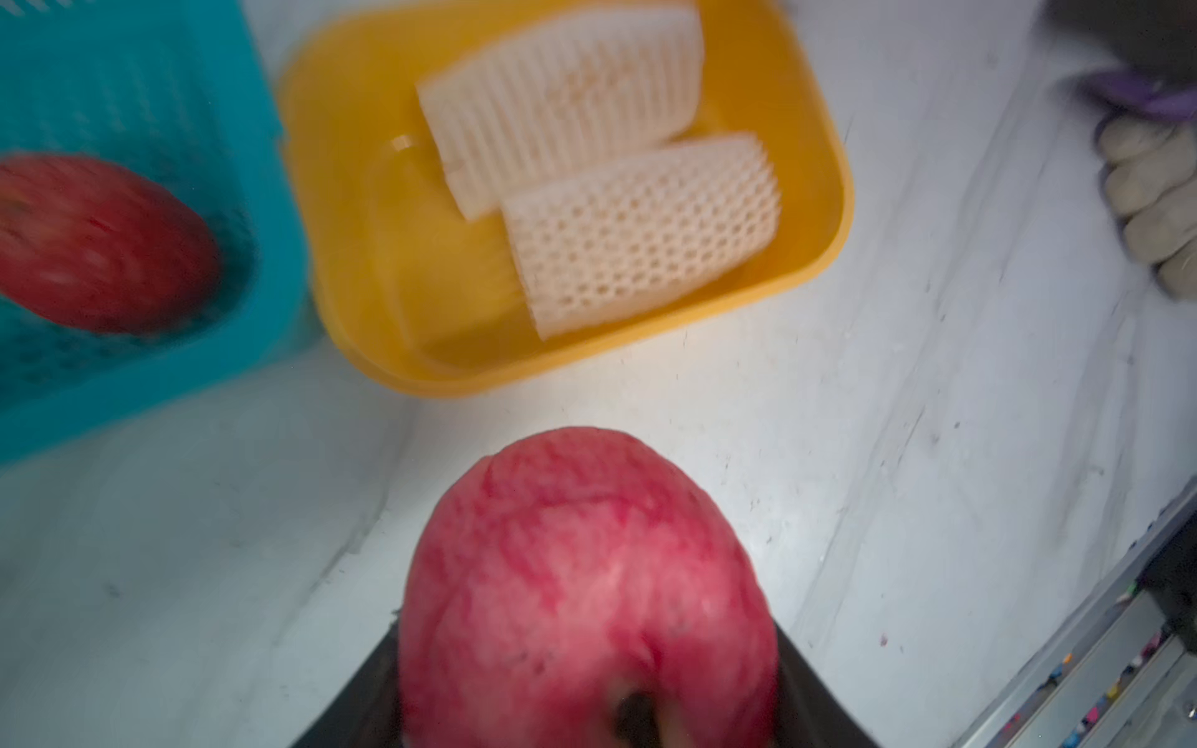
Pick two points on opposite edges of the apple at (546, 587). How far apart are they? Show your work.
True size ≈ 5.8 cm
Endpoints: (406, 587), (759, 587)
Size in the image = 759 − 406 = 353 px
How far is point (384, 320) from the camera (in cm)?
21.6
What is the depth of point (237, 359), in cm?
12.0
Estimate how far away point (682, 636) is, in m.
0.060
